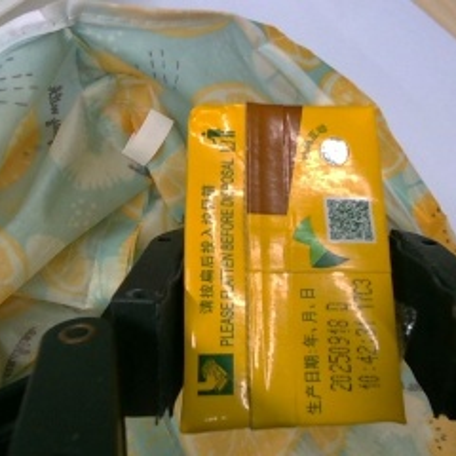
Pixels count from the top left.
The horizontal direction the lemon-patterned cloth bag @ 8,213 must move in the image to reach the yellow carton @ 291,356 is right.
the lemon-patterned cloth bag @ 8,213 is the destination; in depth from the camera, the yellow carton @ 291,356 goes farther
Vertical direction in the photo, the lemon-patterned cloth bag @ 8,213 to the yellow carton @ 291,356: down.
